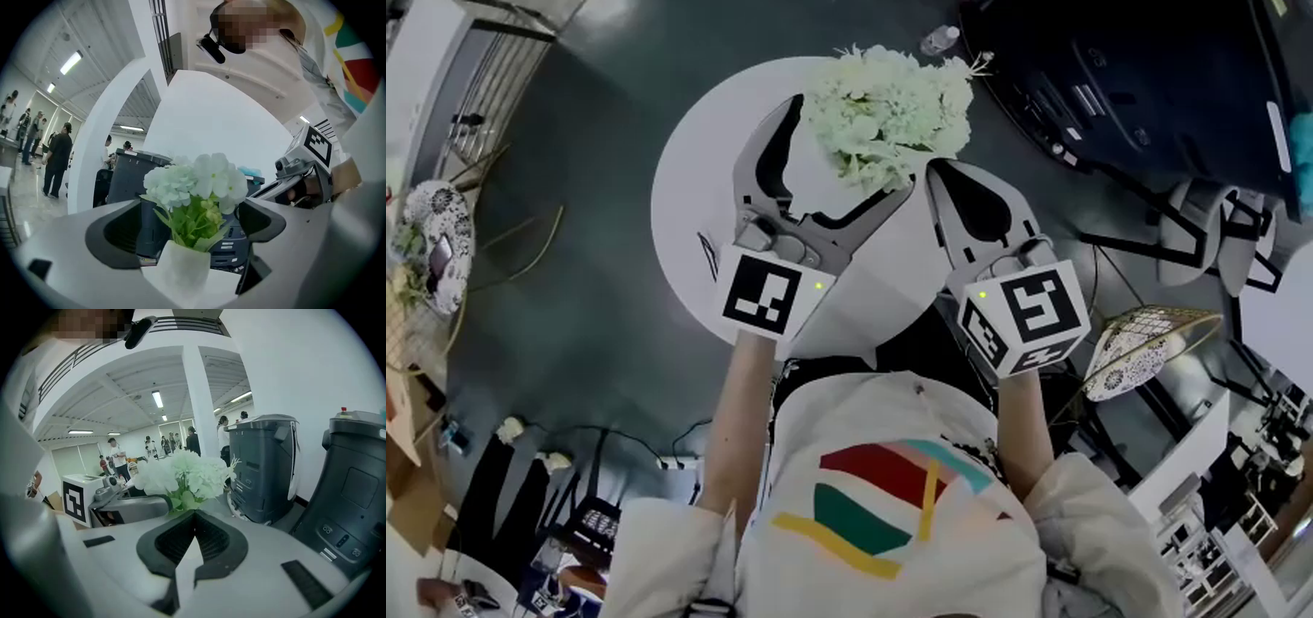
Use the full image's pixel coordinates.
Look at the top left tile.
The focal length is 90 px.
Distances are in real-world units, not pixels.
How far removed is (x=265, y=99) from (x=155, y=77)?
6809mm

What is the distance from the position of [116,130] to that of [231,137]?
5778 mm

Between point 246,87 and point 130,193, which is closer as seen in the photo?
point 130,193

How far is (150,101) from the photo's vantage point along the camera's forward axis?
222.4 centimetres

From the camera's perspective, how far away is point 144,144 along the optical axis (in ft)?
5.10

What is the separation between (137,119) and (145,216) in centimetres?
377.9

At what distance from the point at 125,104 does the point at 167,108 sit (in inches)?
77.55

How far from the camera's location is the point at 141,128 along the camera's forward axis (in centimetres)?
333.6

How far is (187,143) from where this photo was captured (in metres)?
1.59

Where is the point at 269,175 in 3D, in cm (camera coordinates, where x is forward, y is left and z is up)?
(156.2, -161.1, -41.6)

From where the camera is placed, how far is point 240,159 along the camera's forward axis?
62.94 inches

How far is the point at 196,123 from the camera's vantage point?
1.69 meters

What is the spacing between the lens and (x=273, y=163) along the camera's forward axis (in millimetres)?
1618

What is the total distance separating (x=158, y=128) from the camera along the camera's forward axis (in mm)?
1633

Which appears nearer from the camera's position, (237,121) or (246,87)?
(237,121)

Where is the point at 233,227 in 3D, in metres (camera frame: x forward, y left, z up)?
(0.583, -0.326, -0.580)

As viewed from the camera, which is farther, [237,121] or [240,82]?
[240,82]

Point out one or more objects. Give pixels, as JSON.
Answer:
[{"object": "small white vase", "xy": [185, 266]}]
